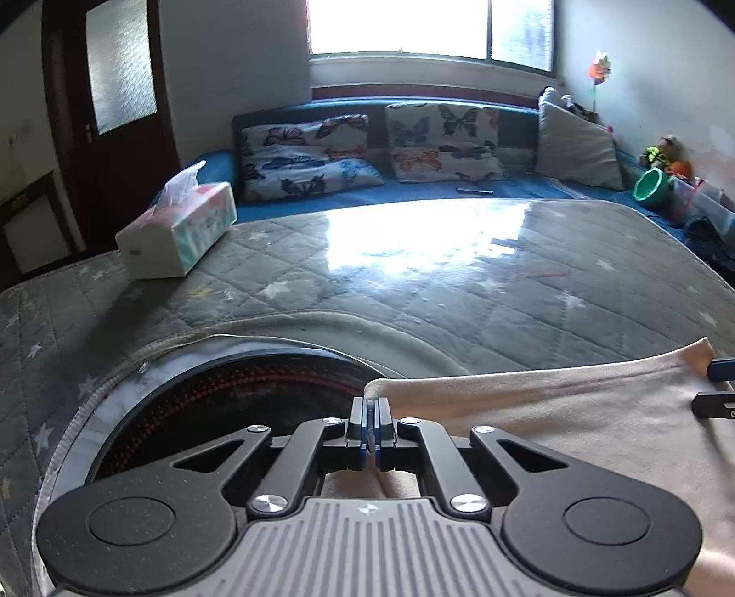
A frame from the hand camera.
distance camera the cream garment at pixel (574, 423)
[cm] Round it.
17
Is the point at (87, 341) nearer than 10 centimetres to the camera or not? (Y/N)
N
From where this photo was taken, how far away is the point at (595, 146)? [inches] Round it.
61
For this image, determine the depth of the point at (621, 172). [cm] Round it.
158
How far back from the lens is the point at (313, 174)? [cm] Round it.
135
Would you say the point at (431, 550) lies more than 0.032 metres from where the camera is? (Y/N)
Y
